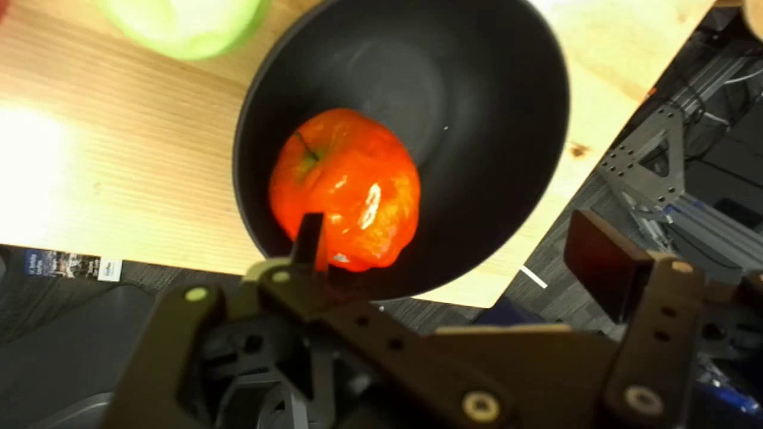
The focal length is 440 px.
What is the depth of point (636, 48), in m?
0.303
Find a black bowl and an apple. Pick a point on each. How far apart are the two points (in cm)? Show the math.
Black bowl: at (446, 67), depth ≈ 25.3 cm
Apple: at (346, 174), depth ≈ 19.4 cm
Offset across the image ≈ 8.6 cm
Depth offset = 25.3 - 19.4 = 5.9 cm
Straight-line distance = √(offset across the image² + depth offset²) = √(8.6² + 5.9²) = 10.4 cm
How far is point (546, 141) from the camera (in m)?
0.247
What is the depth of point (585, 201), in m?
1.732
